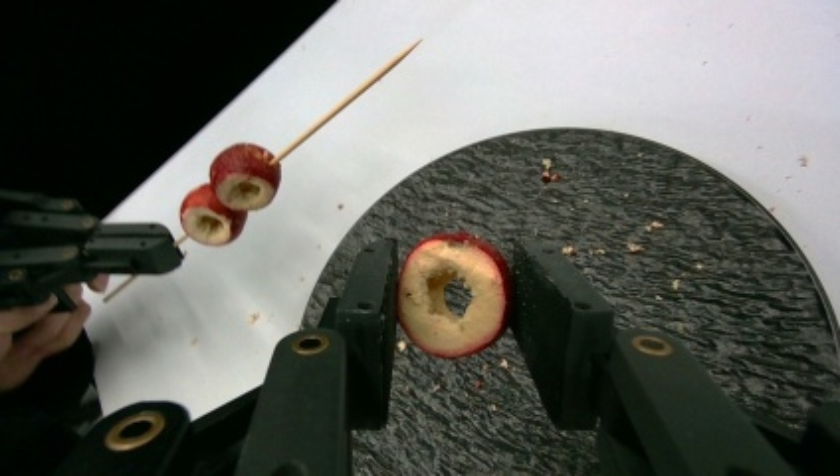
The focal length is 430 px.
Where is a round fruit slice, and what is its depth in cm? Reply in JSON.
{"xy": [452, 258], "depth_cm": 9.5}
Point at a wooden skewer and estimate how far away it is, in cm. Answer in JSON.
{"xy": [397, 58], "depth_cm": 36.4}
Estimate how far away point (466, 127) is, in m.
0.281
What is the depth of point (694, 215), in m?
0.169
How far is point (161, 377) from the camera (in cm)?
28.0
